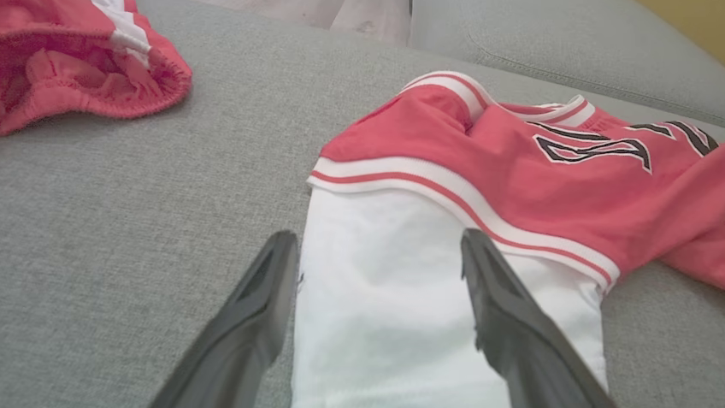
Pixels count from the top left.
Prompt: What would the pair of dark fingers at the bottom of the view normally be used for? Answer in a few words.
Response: Gripping and picking things up

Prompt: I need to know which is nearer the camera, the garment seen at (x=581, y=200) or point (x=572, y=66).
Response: the garment seen at (x=581, y=200)

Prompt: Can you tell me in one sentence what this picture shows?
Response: Two dark gripper fingers reach over some red and white clothing lying on a grey fabric surface.

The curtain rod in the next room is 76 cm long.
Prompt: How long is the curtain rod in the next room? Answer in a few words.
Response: 76 cm

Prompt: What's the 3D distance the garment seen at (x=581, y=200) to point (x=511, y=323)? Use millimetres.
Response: 152 millimeters

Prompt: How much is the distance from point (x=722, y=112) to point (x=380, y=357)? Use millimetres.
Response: 697 millimeters

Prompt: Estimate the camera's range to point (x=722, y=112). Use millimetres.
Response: 575 millimeters

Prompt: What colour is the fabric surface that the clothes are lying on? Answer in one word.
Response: Grey

